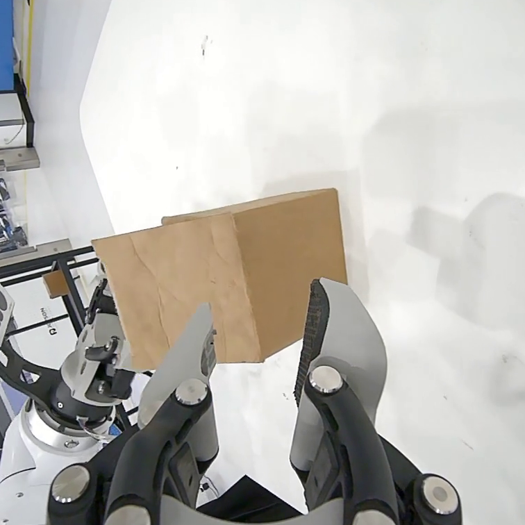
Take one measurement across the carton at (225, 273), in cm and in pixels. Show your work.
True span ≈ 7.9 cm
Endpoints: (213, 210), (243, 362)
Span in pixels = √((243 - 213)² + (362 - 210)²) = 155 px
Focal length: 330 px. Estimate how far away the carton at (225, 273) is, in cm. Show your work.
Distance from the camera = focal length × true span / span in pixels = 330 × 7.9 / 155 = 16.8 cm
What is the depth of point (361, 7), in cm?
15.0
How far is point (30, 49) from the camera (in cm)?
303.6
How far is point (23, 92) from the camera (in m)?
3.681
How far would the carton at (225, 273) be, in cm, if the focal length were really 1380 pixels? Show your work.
Distance from the camera = focal length × true span / span in pixels = 1380 × 7.9 / 155 = 70.3 cm
